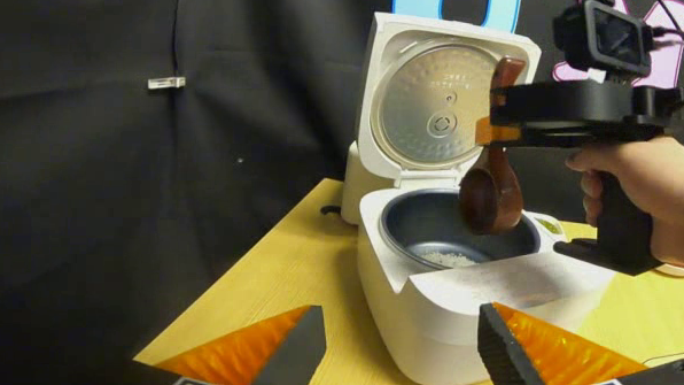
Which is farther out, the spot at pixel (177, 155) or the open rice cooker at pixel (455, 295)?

the spot at pixel (177, 155)

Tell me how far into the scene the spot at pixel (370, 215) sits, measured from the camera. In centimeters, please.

about 45.3 cm

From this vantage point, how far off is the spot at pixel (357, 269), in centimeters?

about 56.9 cm

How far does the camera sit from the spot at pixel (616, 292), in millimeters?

about 468 mm

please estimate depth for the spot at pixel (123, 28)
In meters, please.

about 0.603 m

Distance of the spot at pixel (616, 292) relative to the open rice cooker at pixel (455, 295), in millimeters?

about 417 mm

